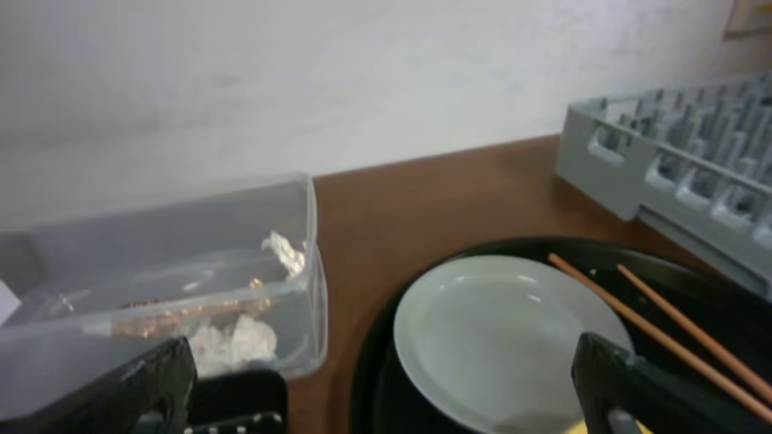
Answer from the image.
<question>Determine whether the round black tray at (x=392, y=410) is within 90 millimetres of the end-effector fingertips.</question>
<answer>No.</answer>
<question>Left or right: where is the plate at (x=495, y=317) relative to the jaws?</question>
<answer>right</answer>
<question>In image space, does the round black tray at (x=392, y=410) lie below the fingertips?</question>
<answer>Yes.</answer>
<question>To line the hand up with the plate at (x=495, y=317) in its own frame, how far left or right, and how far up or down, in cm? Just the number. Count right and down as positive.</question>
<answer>(10.0, 16.9)</answer>
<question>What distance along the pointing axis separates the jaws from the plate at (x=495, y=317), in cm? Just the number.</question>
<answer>21.3</answer>
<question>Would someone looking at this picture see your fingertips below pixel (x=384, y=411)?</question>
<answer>No.</answer>
